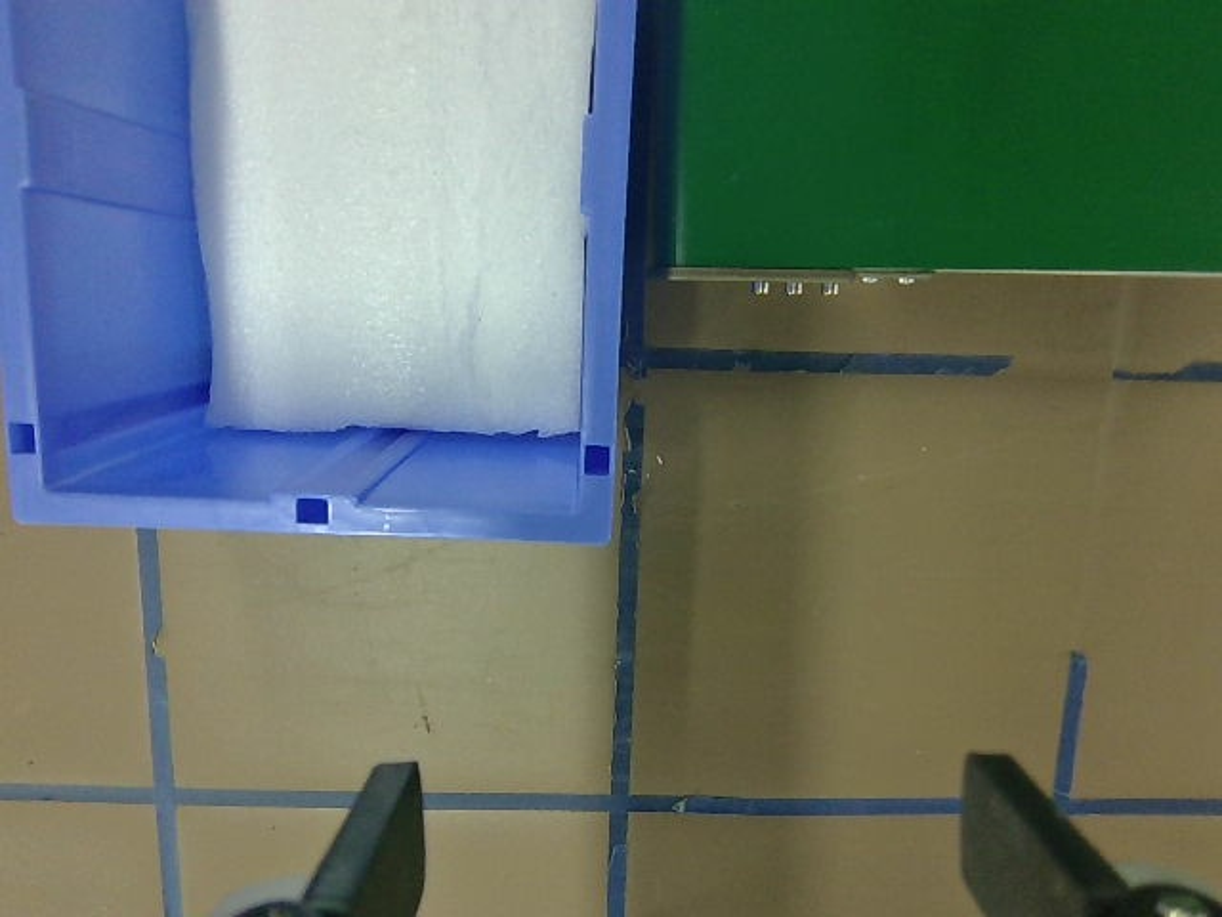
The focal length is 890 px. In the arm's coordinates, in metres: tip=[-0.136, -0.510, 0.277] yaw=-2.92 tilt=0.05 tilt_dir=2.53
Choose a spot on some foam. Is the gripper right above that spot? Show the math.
Foam: pixel (388, 144)
Where the gripper would land: (626, 492)
Gap right in the picture ≈ -0.100 m
Gap up in the picture ≈ 0.160 m
Picture right, in the arm's axes = (cos(yaw), sin(yaw)) = (cos(-2.92), sin(-2.92)) = (-0.976, -0.220)
Picture up, in the arm's axes = (-sin(yaw), cos(yaw)) = (0.220, -0.976)
Move = gap right × picture right + gap up × picture up = -0.100 × (-0.976, -0.220) + 0.160 × (0.220, -0.976) = (0.133, -0.134) m
Goal = tip + move = (-0.136, -0.510) + (0.133, -0.134) = (-0.003, -0.644) m
Distance to move = √(0.133² + (-0.134)²) = 0.189 m
Lined up (within 0.02 m)? 0.189 ≥ 0.02, so no
